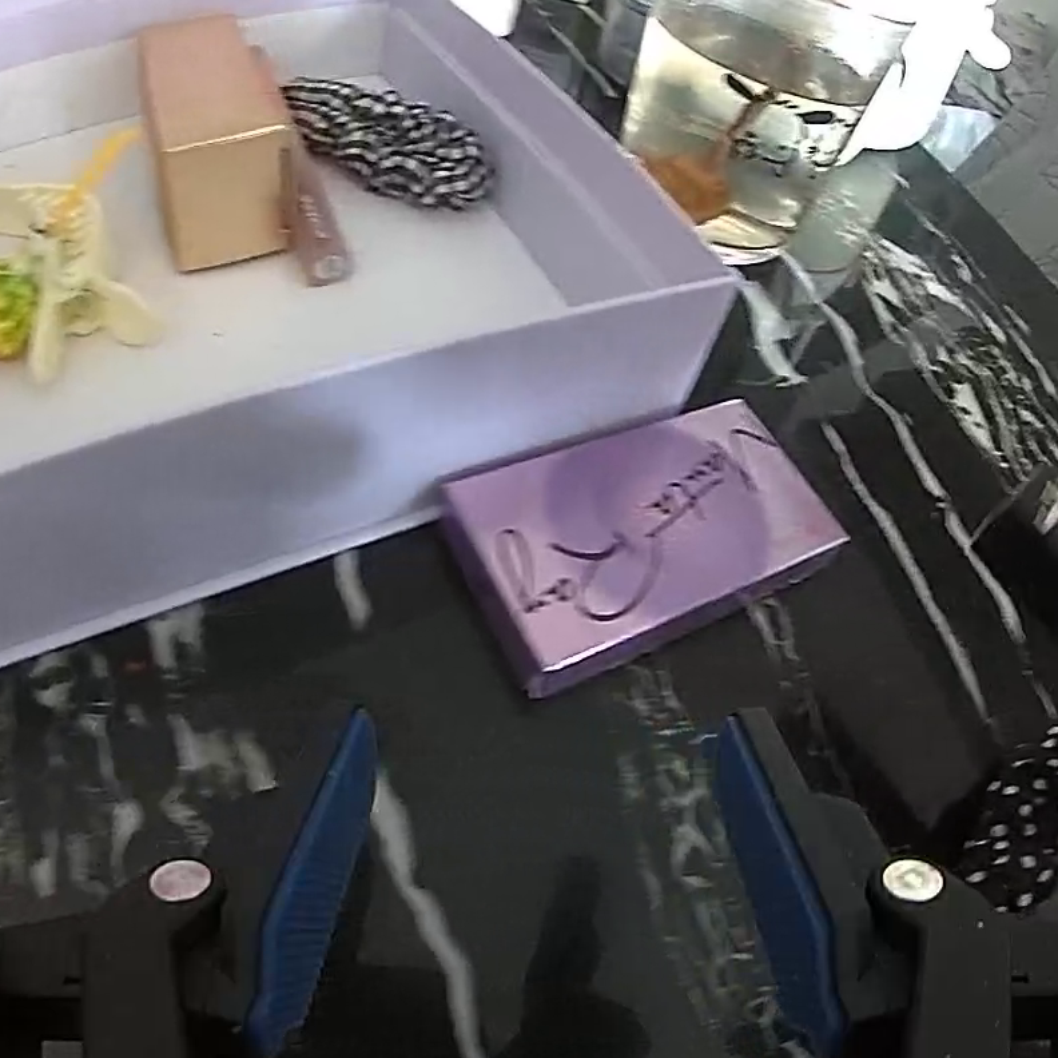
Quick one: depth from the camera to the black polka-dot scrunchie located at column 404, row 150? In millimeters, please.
246 mm or so.
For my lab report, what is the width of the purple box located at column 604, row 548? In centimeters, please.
Maybe 5.1 cm.
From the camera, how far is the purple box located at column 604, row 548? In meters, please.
Roughly 0.182 m from the viewpoint.
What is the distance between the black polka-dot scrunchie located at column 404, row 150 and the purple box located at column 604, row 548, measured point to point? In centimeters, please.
That's roughly 15.2 cm.
